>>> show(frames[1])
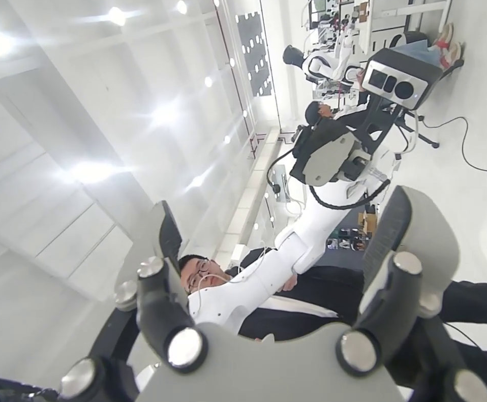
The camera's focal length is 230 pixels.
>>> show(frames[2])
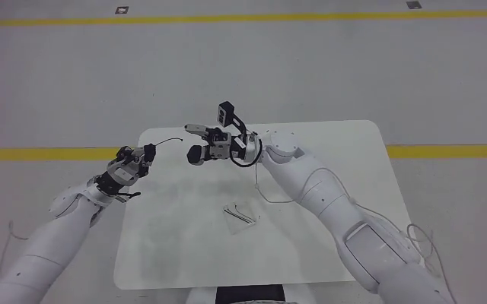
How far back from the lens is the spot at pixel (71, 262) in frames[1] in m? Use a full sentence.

The spot at pixel (71, 262) in frames[1] lies at roughly 4.49 m from the camera.

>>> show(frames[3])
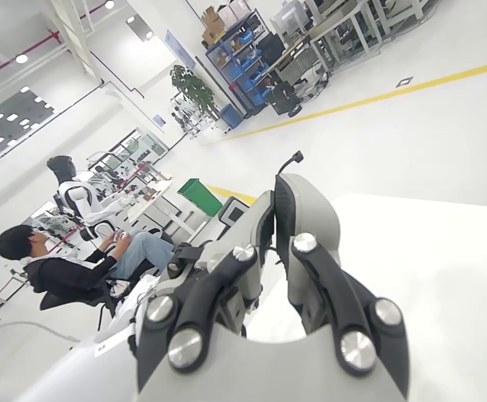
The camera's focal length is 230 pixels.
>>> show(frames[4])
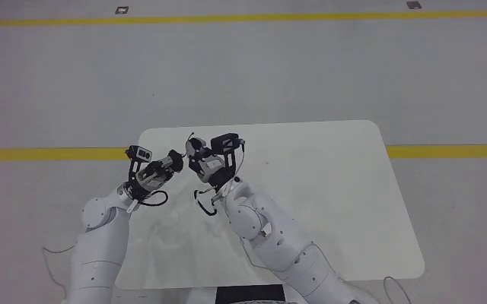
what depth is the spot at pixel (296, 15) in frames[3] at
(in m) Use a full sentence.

The range from the camera to the spot at pixel (296, 15) in frames[3] is 3.45 m.

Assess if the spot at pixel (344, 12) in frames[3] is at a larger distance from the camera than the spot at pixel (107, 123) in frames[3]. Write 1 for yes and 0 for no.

0

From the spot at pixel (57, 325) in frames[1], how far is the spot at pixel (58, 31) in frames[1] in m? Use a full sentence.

The distance from the spot at pixel (57, 325) in frames[1] to the spot at pixel (58, 31) in frames[1] is 4.65 m.

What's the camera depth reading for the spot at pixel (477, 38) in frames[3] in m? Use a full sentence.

The depth at the spot at pixel (477, 38) in frames[3] is 1.56 m.

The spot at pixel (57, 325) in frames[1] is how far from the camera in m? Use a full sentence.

From where the picture was taken, the spot at pixel (57, 325) in frames[1] is about 4.37 m away.

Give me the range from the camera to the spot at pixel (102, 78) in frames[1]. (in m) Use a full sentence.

The spot at pixel (102, 78) in frames[1] sits 4.09 m from the camera.

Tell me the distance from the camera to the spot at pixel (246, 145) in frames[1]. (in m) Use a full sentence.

The camera's distance to the spot at pixel (246, 145) in frames[1] comes out to 7.00 m.

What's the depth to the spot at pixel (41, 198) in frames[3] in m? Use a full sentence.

The depth of the spot at pixel (41, 198) in frames[3] is 5.89 m.

